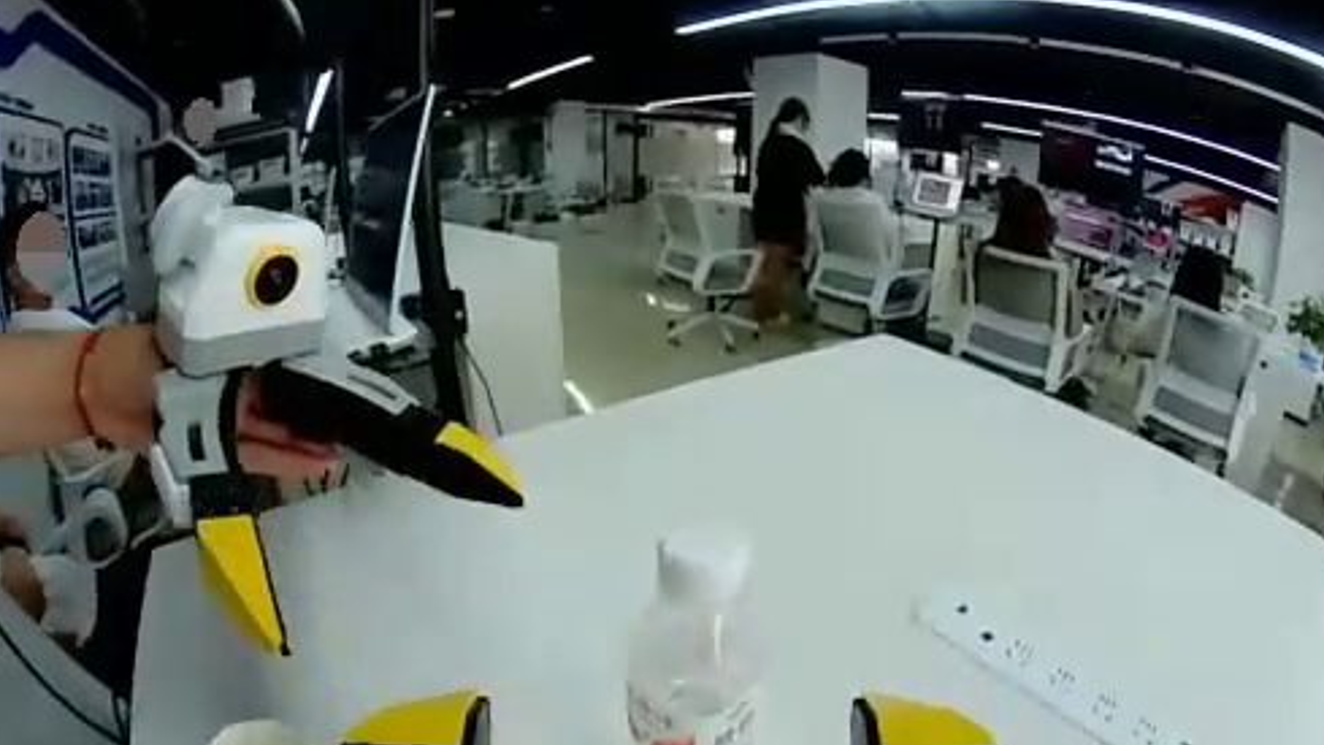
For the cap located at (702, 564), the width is 31mm.
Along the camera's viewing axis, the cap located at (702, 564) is 190mm out.
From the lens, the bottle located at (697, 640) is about 201mm away.
